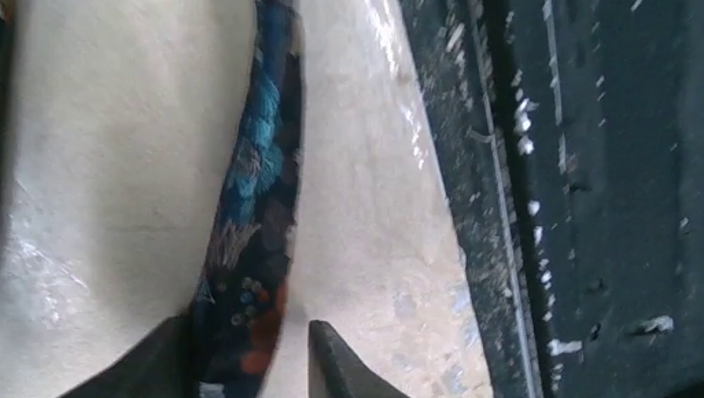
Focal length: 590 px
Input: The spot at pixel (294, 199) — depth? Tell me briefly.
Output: The range from the camera to the spot at pixel (294, 199) is 12.2 centimetres.
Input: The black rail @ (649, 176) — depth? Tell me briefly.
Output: The range from the camera to the black rail @ (649, 176) is 16.4 centimetres.
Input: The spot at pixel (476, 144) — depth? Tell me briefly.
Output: The range from the camera to the spot at pixel (476, 144) is 14.9 centimetres.
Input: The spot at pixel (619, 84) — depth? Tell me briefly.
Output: The range from the camera to the spot at pixel (619, 84) is 14.9 centimetres.
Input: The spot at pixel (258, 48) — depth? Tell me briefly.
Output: The range from the camera to the spot at pixel (258, 48) is 11.6 centimetres.
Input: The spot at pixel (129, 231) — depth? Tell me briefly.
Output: The range from the camera to the spot at pixel (129, 231) is 13.1 centimetres.
